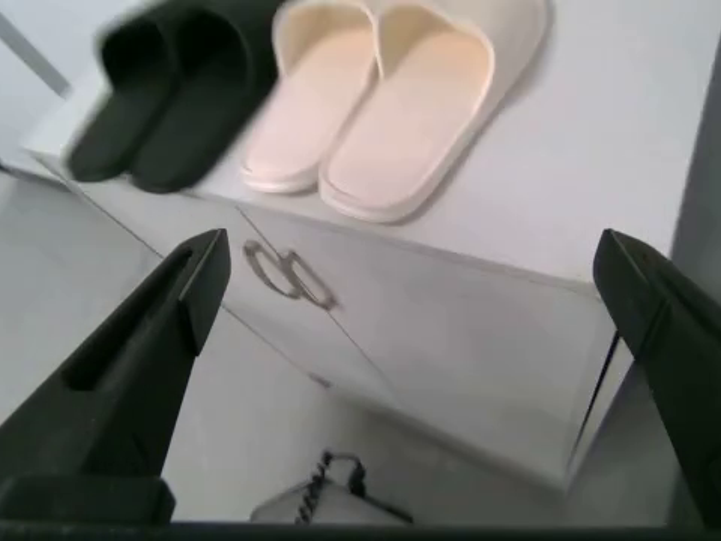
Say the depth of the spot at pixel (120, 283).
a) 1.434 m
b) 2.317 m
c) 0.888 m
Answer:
a
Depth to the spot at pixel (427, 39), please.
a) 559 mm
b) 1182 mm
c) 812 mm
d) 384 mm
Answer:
d
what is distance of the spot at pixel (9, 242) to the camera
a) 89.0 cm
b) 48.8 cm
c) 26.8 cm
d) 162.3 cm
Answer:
d
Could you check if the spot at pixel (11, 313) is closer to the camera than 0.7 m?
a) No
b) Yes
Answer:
a
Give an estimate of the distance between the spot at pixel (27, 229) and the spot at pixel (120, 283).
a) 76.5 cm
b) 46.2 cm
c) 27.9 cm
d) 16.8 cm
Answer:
b
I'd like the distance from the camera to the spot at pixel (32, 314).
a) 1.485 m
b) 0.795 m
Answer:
a
